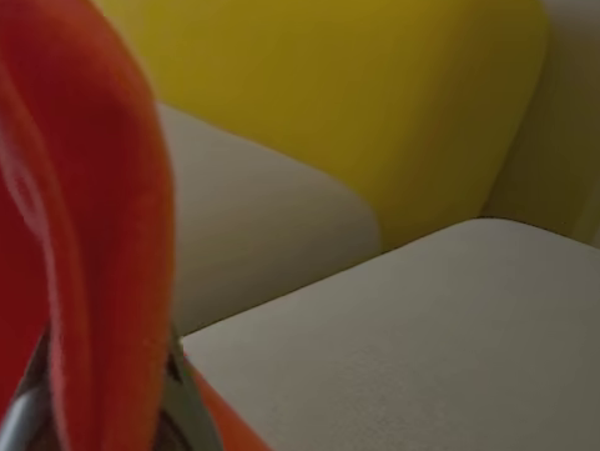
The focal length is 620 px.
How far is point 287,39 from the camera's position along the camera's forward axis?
0.986 metres

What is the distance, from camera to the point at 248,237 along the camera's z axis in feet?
2.137

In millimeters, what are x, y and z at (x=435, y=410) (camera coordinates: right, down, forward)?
(81, 115, 442)

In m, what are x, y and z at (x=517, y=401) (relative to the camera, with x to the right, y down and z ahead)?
(0.135, 0.114, 0.474)

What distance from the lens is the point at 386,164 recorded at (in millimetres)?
926

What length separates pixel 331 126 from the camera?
37.93 inches

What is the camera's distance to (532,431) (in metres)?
0.447

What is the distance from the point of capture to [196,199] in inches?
26.43

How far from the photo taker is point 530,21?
0.899 m

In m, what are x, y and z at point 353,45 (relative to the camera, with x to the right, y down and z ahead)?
(0.074, -0.255, 0.931)

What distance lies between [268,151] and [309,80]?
6.43 inches

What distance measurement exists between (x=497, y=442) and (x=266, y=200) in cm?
36.2

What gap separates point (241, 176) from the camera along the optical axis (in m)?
0.759

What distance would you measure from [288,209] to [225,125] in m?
0.391

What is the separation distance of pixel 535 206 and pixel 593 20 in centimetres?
27.8

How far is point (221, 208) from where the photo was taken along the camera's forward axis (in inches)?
26.35
